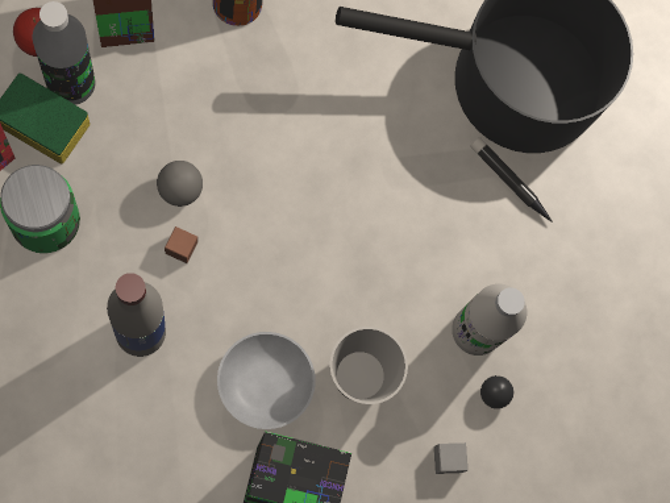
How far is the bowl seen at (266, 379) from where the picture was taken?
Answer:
1.42 m
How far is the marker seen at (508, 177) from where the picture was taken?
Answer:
1.51 m
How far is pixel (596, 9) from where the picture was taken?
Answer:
1.51 m
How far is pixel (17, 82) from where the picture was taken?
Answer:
1.45 m
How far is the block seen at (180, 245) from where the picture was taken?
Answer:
1.43 m
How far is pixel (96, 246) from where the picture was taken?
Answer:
1.44 m
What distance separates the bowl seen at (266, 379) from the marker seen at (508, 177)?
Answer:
0.40 m
